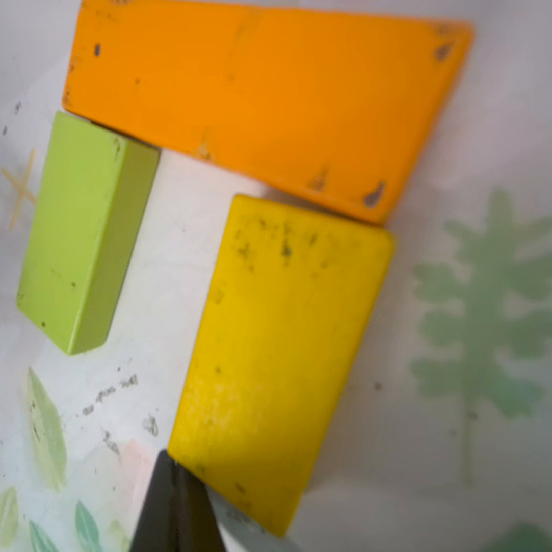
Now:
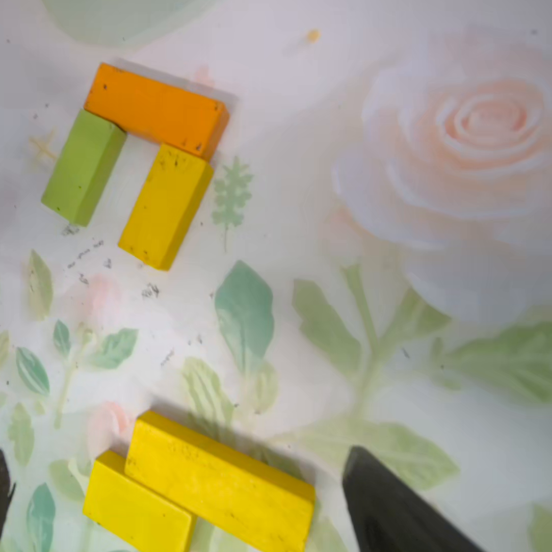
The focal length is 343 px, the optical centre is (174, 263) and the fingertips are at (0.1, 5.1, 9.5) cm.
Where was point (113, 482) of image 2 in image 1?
out of view
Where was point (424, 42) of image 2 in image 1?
out of view
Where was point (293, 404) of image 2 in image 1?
out of view
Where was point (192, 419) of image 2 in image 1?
out of view
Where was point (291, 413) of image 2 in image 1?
out of view
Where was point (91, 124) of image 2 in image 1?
[79, 141]
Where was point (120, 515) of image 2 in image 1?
out of view
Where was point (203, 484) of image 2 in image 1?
out of view
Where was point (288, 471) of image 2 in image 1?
out of view
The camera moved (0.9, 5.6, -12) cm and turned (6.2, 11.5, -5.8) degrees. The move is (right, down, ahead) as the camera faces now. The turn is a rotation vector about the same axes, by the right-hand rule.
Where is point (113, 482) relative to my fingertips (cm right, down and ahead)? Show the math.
Match in image 1: out of view, so can't triangulate
Depth ≈ 19.1 cm
Right of the camera ≈ -3.4 cm
Down from the camera ≈ 11.4 cm
Offset = (right, down, depth) - fingertips = (-3.4, 11.4, 19.1) - (0.1, 5.1, 9.5) = (-3.5, 6.3, 9.6) cm
Would the fingertips close on that exact spot? no
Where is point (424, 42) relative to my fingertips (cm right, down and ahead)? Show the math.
Match in image 1: out of view, so can't triangulate
Depth ≈ 15.7 cm
Right of the camera ≈ 11.5 cm
Down from the camera ≈ -9.5 cm
Offset = (right, down, depth) - fingertips = (11.5, -9.5, 15.7) - (0.1, 5.1, 9.5) = (11.4, -14.6, 6.2) cm
Would the fingertips close on that exact spot? no
